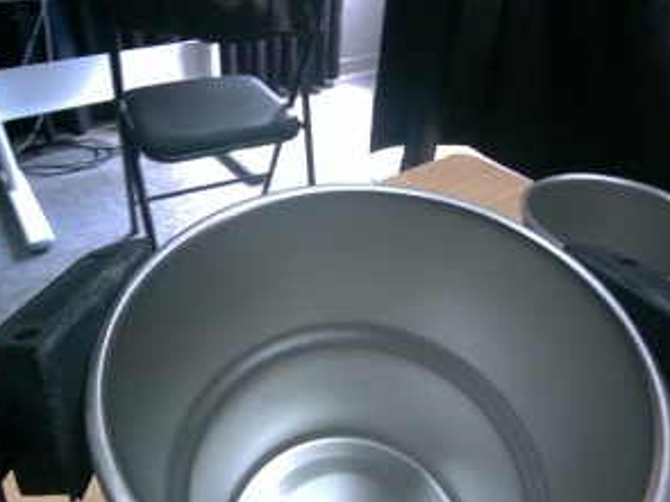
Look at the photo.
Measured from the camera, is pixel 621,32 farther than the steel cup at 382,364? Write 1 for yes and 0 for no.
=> 1
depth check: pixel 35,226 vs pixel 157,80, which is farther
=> pixel 157,80
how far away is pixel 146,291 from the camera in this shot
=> 0.07 meters
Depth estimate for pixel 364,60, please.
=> 2.75 meters
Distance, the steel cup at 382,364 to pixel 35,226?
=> 1.58 meters
